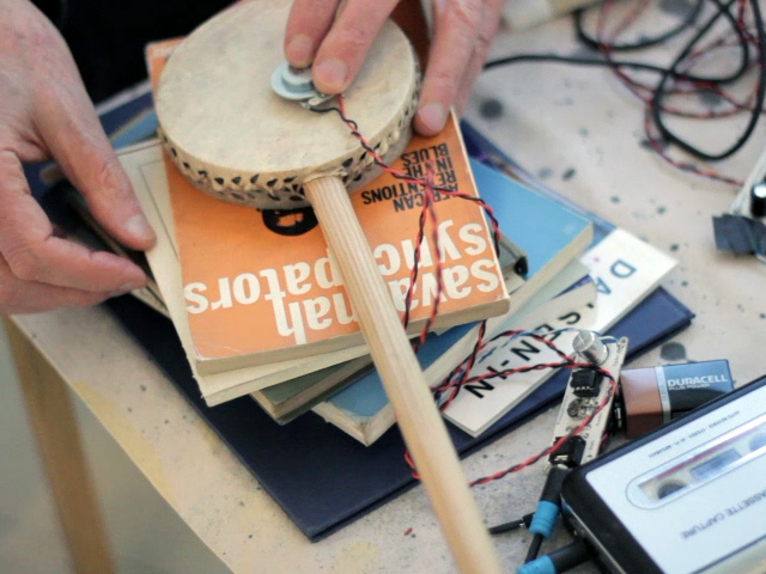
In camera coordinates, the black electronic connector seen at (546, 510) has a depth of 49.2 cm.
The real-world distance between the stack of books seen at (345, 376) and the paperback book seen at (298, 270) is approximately 4.9 cm.
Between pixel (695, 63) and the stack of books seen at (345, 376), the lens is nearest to the stack of books seen at (345, 376).
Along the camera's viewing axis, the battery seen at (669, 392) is 51.4 cm out.
